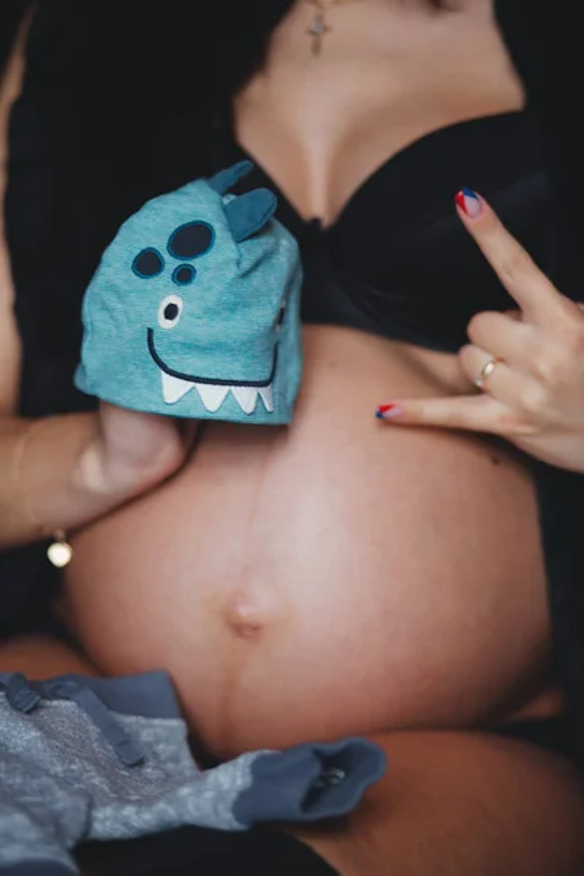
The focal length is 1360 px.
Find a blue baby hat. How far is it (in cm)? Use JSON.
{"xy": [197, 308], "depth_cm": 84.7}
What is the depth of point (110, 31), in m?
1.114
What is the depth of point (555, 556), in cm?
99.0
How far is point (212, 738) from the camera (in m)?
0.979
